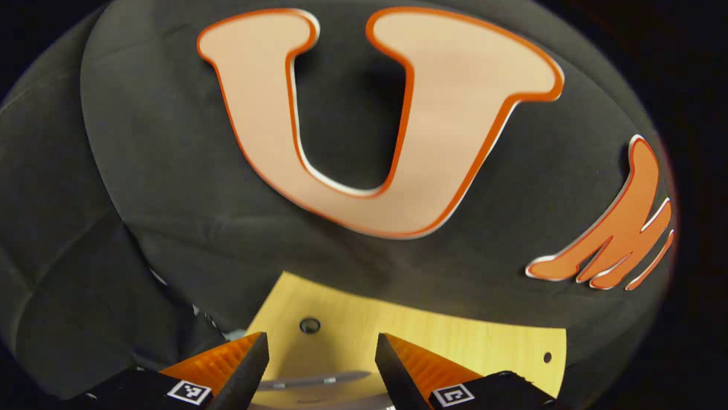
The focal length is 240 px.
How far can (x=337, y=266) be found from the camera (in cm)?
47.7

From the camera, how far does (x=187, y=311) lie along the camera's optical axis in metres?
0.591

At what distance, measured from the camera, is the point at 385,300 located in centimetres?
62.0

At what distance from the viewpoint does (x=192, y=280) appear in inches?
21.35

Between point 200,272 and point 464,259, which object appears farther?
point 200,272

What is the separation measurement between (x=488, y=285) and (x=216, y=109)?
0.547m

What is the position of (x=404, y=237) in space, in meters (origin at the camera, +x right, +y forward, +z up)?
(0.055, 0.311, -0.048)

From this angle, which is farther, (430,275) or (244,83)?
(430,275)

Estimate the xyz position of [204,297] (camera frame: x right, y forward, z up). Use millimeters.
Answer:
(-528, 605, -351)

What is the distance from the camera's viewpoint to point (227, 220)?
0.387 meters

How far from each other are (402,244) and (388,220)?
6.2 centimetres

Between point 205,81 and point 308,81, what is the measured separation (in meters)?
0.141

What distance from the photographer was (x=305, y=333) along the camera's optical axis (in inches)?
20.64

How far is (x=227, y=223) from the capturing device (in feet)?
1.294

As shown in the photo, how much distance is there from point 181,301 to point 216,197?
22.82 inches

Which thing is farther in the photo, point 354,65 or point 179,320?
point 179,320

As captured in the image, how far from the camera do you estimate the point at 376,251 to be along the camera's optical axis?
1.242 feet
